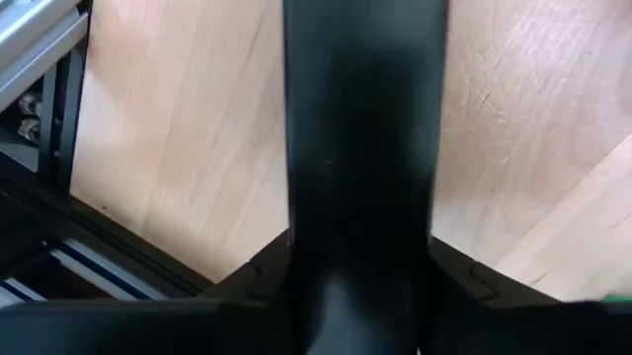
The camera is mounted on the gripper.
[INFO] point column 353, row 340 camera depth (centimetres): 7.4
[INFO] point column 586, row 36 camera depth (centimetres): 8.9
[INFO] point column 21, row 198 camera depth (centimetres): 15.0
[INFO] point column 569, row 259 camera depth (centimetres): 11.1
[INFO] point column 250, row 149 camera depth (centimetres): 12.8
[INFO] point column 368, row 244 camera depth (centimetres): 6.9
